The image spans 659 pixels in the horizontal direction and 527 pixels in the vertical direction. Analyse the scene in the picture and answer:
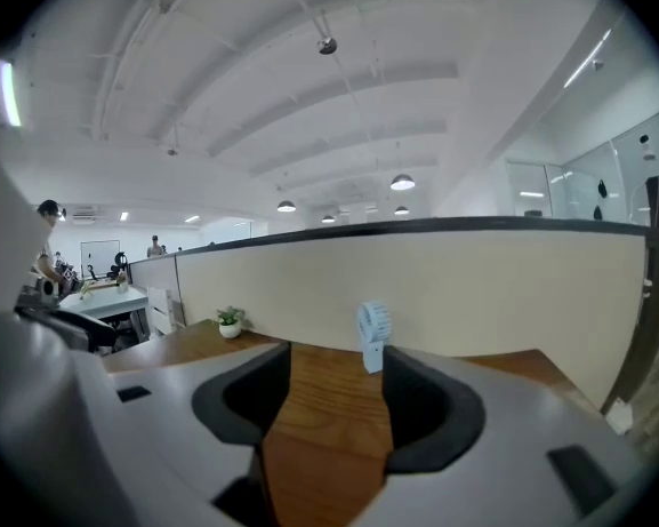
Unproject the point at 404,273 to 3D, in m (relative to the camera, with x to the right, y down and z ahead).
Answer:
(0.141, 0.020, 0.305)

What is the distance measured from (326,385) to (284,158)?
482.9cm

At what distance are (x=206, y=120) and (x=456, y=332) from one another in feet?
14.135

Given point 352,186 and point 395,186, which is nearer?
point 395,186

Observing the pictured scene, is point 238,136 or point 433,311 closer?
point 433,311

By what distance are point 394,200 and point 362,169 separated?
5.861 ft

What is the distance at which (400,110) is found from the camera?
2460 mm

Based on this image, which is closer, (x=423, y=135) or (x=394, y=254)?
(x=394, y=254)

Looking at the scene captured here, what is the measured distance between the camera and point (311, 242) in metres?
0.373

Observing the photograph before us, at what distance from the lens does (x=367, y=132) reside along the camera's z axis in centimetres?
310.1

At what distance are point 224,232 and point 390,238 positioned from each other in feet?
19.333

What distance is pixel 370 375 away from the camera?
27.8 cm

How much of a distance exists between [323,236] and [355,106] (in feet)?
11.755

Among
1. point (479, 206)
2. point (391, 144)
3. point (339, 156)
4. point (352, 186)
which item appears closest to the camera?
point (479, 206)

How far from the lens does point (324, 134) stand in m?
3.218

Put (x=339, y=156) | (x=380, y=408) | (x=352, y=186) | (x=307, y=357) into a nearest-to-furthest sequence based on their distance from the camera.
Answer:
(x=380, y=408) → (x=307, y=357) → (x=339, y=156) → (x=352, y=186)

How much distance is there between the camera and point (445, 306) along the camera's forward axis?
27.9cm

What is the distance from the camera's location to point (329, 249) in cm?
35.8

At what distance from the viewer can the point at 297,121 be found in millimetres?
2833

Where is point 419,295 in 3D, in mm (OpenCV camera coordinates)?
(169, 61, 297)

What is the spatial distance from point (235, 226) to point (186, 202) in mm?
2118

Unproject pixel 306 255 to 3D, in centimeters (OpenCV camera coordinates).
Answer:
(-5.1, -1.8, 38.1)

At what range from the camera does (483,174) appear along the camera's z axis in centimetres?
211.6
